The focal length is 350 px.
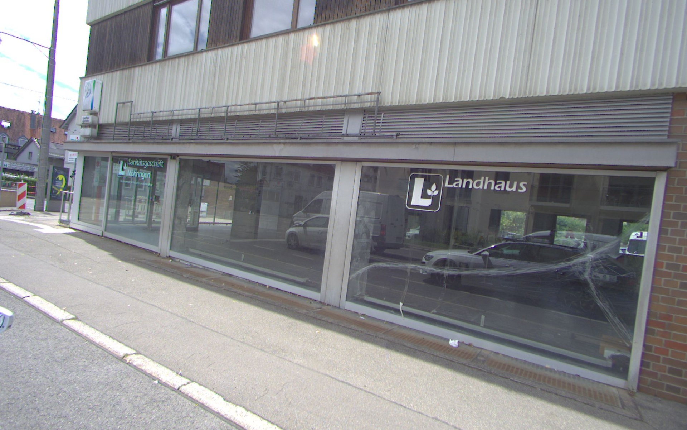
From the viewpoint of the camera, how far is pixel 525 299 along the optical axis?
7.92 meters

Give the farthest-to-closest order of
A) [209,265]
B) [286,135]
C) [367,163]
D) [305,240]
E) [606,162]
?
[305,240]
[209,265]
[286,135]
[367,163]
[606,162]

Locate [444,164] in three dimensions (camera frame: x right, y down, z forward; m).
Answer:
(1.36, -0.79, 4.83)

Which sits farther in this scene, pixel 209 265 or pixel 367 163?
pixel 209 265

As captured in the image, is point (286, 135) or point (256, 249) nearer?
point (286, 135)

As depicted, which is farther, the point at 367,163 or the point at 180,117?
the point at 180,117

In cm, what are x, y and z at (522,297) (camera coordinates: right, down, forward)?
(404, 160, 804)

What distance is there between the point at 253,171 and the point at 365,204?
8456 mm

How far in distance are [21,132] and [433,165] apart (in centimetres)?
8213

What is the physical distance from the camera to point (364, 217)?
5809mm

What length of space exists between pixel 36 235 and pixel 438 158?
34.6 ft

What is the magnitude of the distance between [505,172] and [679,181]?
1638 mm

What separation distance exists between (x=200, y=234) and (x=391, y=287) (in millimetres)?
8194

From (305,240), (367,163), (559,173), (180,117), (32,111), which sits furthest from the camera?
(32,111)

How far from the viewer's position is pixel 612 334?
572 cm

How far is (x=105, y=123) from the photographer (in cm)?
988

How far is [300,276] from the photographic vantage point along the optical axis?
7.21 meters

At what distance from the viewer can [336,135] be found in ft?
18.1

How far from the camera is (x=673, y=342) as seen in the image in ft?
11.6

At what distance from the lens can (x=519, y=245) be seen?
45.9ft

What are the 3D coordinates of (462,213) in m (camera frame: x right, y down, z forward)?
(3.45, -0.32, 10.40)

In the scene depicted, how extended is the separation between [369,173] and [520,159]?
2.40 m

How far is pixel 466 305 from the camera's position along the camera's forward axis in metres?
6.59
